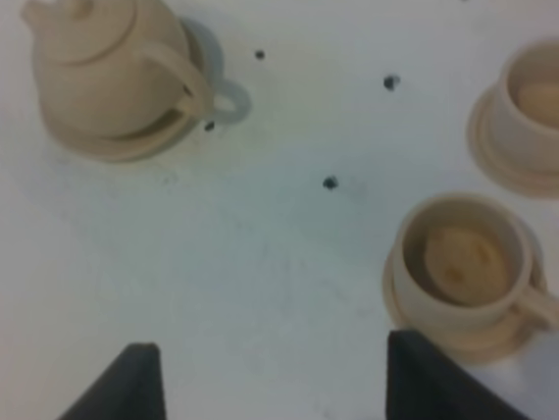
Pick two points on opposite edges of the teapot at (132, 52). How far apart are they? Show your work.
True span ≈ 8.6 cm
Endpoints: (35, 76), (186, 40)
Apparent span = √((186 - 35)² + (76 - 40)²) = 155 px
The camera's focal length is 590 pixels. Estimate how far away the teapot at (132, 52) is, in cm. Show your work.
Distance from the camera = focal length · true span / apparent span = 590 · 8.6 / 155 = 32.7 cm
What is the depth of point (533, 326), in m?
0.276
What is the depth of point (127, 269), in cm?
33.5
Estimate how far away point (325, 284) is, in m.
0.308
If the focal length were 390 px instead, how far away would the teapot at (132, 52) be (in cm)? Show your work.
Distance from the camera = focal length · true span / apparent span = 390 · 8.6 / 155 = 21.6 cm
